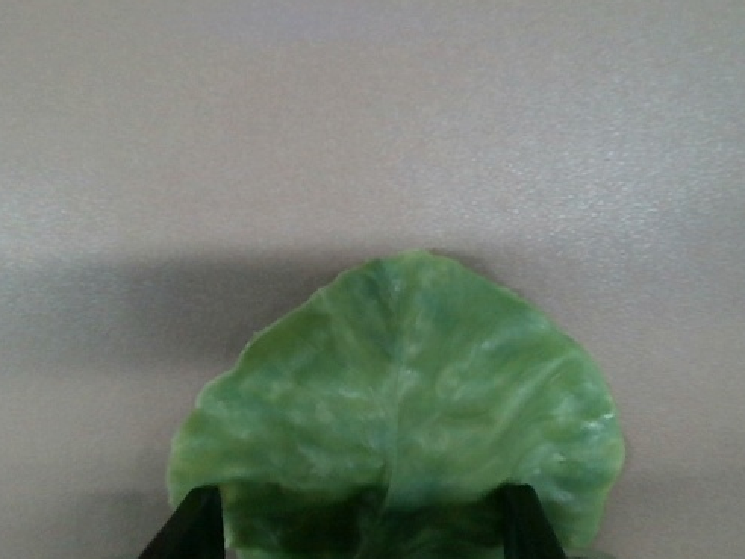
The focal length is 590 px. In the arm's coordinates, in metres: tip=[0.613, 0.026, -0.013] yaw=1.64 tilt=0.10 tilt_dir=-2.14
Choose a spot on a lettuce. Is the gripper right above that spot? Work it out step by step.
Lettuce: pixel (359, 438)
Spot straight below the gripper: (363, 503)
Error right in the picture ≈ 0.003 m
Error up in the picture ≈ 0.026 m
Picture right, in the arm's axes = (cos(yaw), sin(yaw)) = (cos(1.64), sin(1.64)) = (-0.069, 0.998)
Picture up, in the arm's axes = (-sin(yaw), cos(yaw)) = (-0.998, -0.069)
Move = error right × picture right + error up × picture up = 0.003 × (-0.069, 0.998) + 0.026 × (-0.998, -0.069) = (-0.026, 0.001) m
New position = tip + move = (0.613, 0.026) + (-0.026, 0.001) = (0.587, 0.027) m
Distance to move = √((-0.026)² + 0.001²) = 0.026 m
Lined up (within 0.02 m)? 0.026 ≥ 0.02, so no
